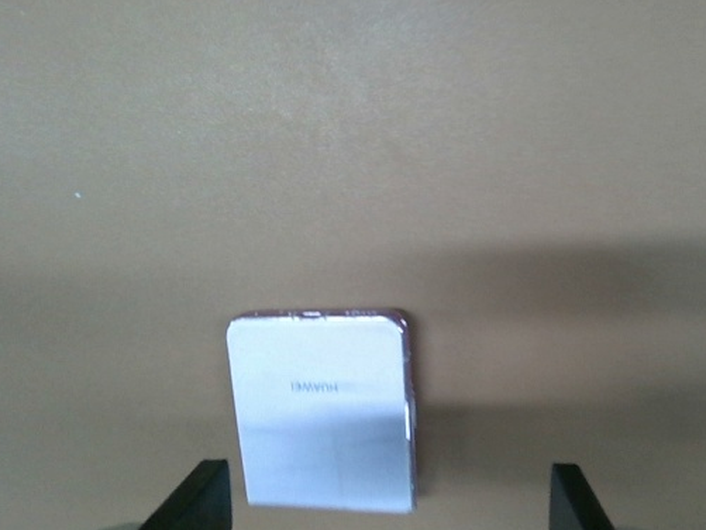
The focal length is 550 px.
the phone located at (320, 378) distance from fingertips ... 64 mm
